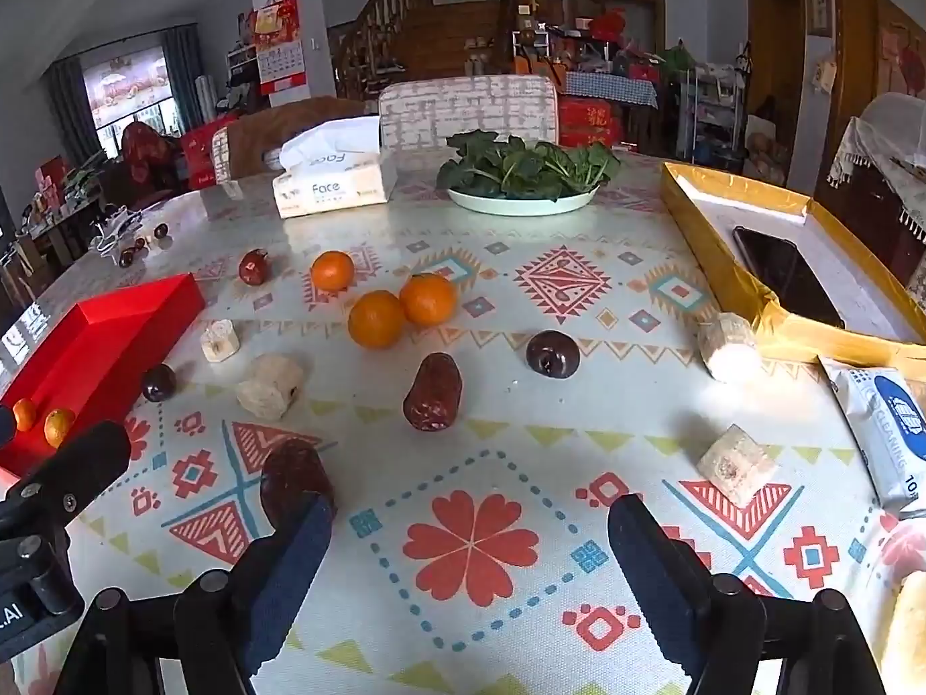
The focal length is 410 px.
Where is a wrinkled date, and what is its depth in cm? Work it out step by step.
Location: (432, 404)
Opposite edges: (420, 430), (453, 359)
Size in the image = √((453 − 420)² + (430 − 359)²) = 78 px
Actual size ≈ 4.0 cm
Distance = focal length × actual size ÷ size in the image = 410 × 4.0 ÷ 78 = 21.0 cm
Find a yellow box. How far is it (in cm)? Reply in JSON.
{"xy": [785, 335], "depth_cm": 20.1}
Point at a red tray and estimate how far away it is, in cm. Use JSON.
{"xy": [114, 332], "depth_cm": 31.7}
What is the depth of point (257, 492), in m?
0.187
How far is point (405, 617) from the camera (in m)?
0.142
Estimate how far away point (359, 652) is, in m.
0.132
